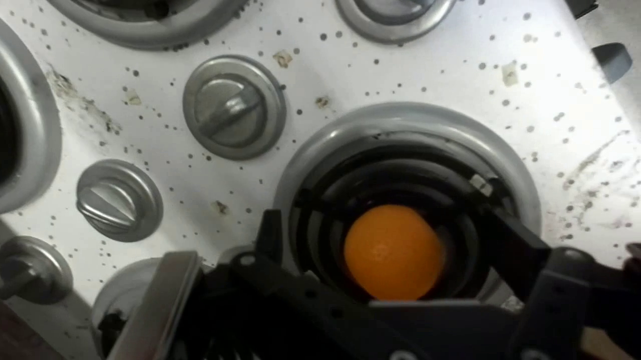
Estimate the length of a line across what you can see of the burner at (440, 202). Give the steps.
Real size ≈ 13.2 cm
Edge pixels: (275, 201), (538, 204)
Size in pixels = sqrt((538 - 275)^2 + (204 - 201)^2) = 263 px
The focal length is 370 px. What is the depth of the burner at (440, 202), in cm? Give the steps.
Distance from the camera = focal length * real size / size in pixels = 370 * 13.2 / 263 = 18.6 cm
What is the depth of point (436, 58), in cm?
17.2
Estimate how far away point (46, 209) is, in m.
0.246
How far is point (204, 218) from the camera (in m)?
0.227
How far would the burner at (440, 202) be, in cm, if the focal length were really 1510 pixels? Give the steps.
Distance from the camera = focal length * real size / size in pixels = 1510 * 13.2 / 263 = 75.8 cm
